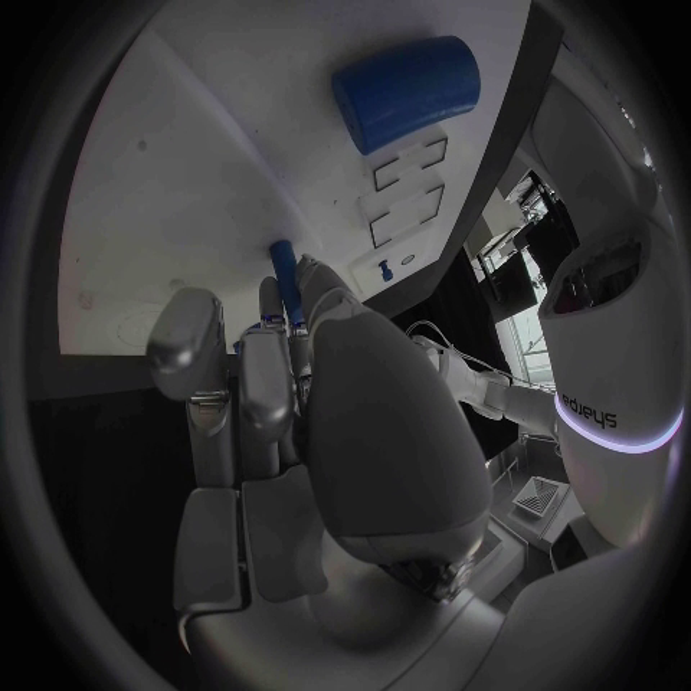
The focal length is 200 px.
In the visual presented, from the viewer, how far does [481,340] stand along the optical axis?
125.3 cm

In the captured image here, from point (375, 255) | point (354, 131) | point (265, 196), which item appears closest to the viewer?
point (354, 131)

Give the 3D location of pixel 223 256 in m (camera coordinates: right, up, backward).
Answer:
(-0.074, 0.044, -0.104)

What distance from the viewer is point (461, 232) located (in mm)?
273

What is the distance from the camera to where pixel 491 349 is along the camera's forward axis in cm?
121.9

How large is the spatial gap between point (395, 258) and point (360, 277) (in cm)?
5.0

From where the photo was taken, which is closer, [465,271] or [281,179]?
[281,179]

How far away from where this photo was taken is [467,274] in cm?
127.5

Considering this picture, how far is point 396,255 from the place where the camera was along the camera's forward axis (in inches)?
9.19

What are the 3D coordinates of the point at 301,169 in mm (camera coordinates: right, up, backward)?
(-23, 81, -93)

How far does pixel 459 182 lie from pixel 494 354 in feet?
4.946

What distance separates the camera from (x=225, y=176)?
6.4 cm

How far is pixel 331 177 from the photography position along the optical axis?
108mm

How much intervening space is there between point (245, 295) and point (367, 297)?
0.241 metres

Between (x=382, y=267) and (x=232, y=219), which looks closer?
(x=232, y=219)

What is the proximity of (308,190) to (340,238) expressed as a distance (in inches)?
2.45

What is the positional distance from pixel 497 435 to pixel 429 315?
36.12 inches

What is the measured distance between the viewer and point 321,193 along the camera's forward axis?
0.381ft

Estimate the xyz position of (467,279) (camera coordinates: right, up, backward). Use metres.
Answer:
(0.970, 0.401, -1.277)

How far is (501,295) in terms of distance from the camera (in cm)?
120.1

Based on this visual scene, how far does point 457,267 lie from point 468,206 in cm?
134.4

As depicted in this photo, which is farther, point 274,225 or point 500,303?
point 500,303

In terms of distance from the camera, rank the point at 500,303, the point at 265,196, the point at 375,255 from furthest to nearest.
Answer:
1. the point at 500,303
2. the point at 375,255
3. the point at 265,196
